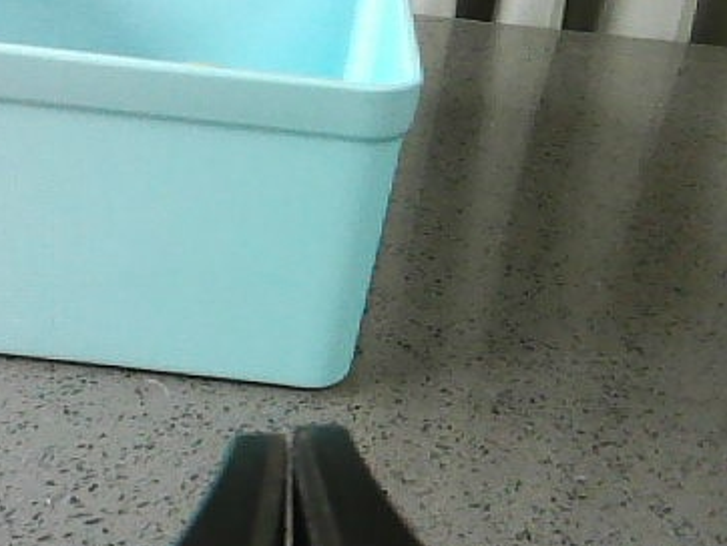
Which is the more distant of point (725, 263) and point (711, 344)? point (725, 263)
Compare the depth of point (491, 282) and point (549, 125); which is closer to the camera? point (491, 282)
hey which is further back, point (65, 175) or point (318, 500) point (65, 175)
What's the depth of point (193, 312) in this frame? [inches] No need to be exact. Just the number. 11
Let me check the distance from point (193, 312) to point (711, 344). [inches] No need to be exact. Just the number. 7
